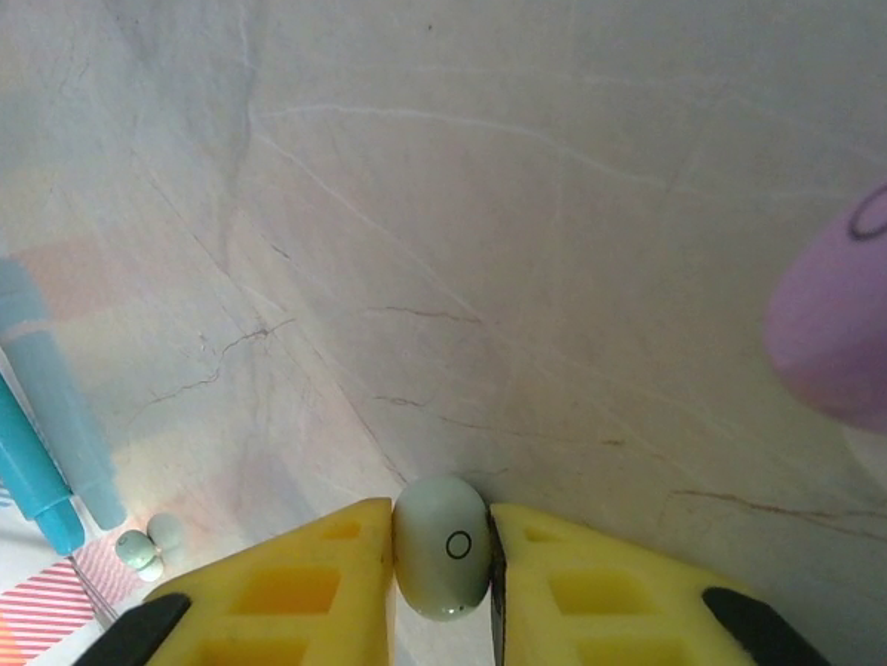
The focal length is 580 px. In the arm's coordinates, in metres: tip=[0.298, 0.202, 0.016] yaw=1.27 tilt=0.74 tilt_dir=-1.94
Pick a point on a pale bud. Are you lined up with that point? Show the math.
Pale bud: pixel (442, 545)
Spot straight below the gripper: (444, 531)
Error right in the image ≈ 0.005 m
Error up in the image ≈ 0.005 m (measured in the arm's xy plane; from this camera angle, the point appears below the landing spot)
Image right, in the arm's axes = (cos(yaw), sin(yaw)) = (cos(1.27), sin(1.27)) = (0.296, 0.955)
Image up, in the arm's axes = (-sin(yaw), cos(yaw)) = (-0.955, 0.296)
Move = error right × image right + error up × image up = 0.005 × (0.296, 0.955) + 0.005 × (-0.955, 0.296) = (-0.003, 0.006) m
New position = tip + move = (0.298, 0.202) + (-0.003, 0.006) = (0.295, 0.208) m
Distance to move = √((-0.003)² + 0.006²) = 0.007 m
Lined up (within 0.02 m)? 0.007 < 0.02, so yes
